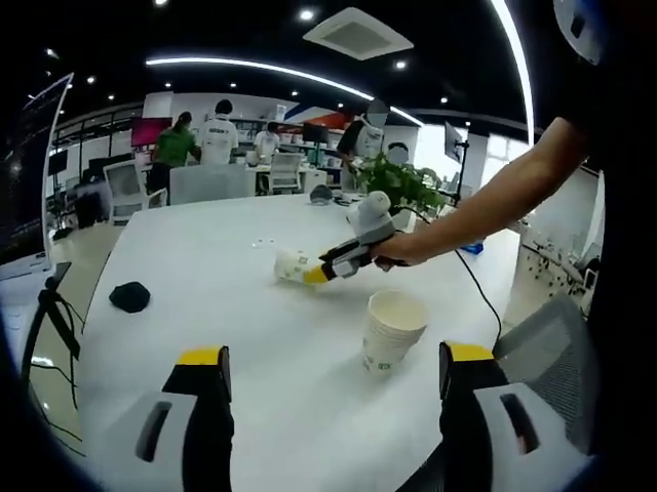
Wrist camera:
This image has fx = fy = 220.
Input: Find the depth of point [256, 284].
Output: 16.3 in
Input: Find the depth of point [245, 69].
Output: 117.5 in
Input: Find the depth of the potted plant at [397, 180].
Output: 31.2 in
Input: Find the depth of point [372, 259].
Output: 14.5 in
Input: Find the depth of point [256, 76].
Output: 133.3 in
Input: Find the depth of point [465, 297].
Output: 17.9 in
